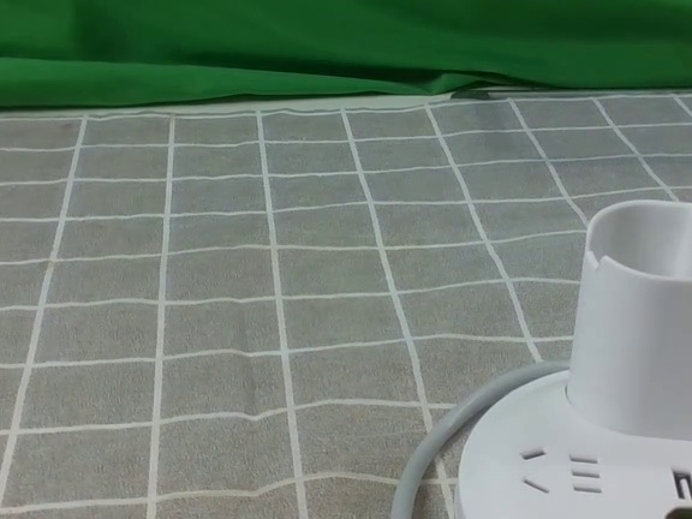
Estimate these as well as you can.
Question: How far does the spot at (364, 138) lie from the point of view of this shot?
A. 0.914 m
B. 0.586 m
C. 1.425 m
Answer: B.

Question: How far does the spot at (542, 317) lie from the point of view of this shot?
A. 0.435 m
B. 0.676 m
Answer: A.

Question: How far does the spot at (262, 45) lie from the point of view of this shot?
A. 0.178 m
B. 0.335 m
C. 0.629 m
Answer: C.

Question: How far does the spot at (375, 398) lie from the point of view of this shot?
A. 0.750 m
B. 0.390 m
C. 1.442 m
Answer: B.

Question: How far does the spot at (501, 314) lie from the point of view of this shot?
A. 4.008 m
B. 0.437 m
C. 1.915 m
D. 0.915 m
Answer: B.

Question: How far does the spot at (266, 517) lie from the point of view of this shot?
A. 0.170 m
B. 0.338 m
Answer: B.

